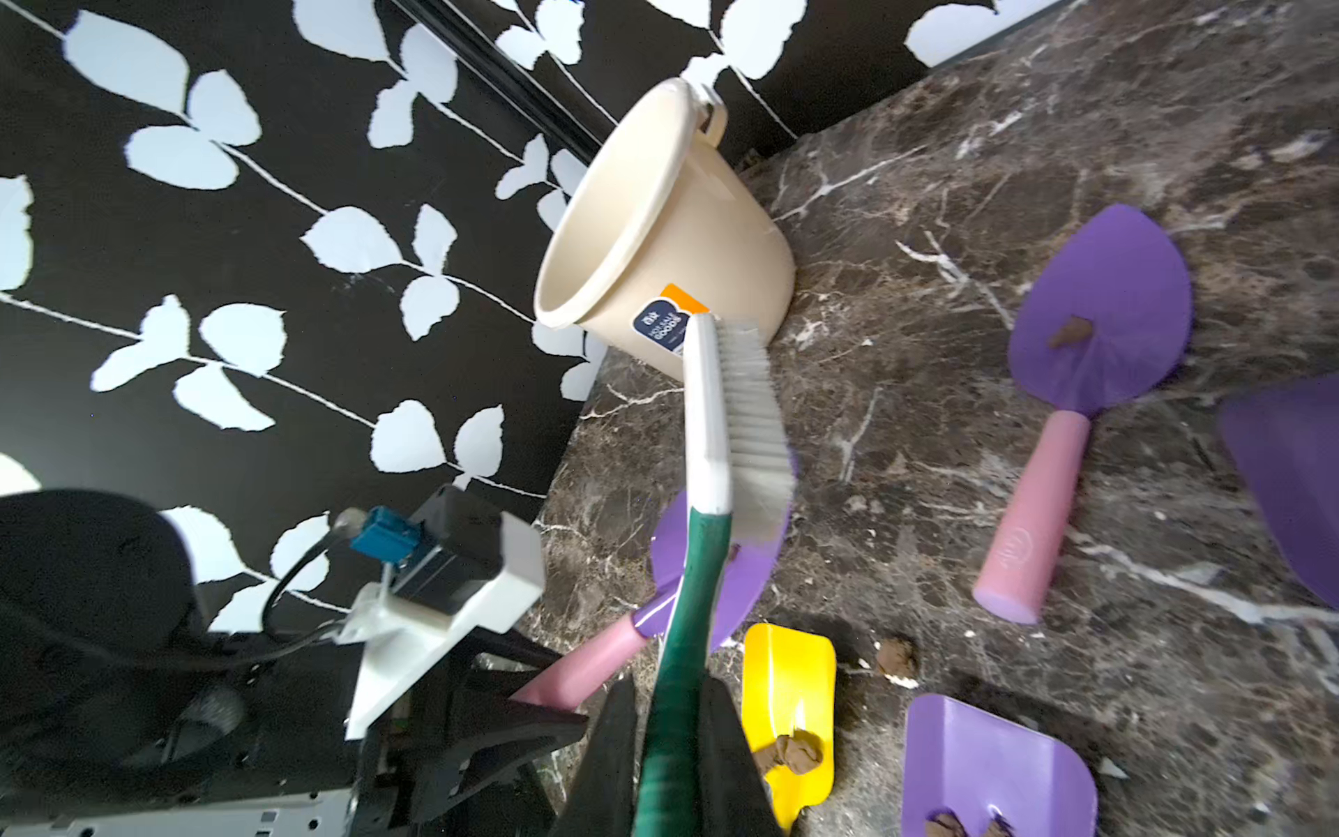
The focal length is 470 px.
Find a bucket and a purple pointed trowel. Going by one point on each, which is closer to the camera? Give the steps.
Bucket: pixel (667, 245), depth ≈ 35.0 cm
Purple pointed trowel: pixel (1099, 338), depth ≈ 24.6 cm
Comparison: 24.6 < 35.0
Closer to the camera: purple pointed trowel
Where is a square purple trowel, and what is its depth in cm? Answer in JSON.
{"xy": [983, 768], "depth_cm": 21.0}
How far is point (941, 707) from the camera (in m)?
0.23
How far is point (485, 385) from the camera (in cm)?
70.9
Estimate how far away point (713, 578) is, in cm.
10.8
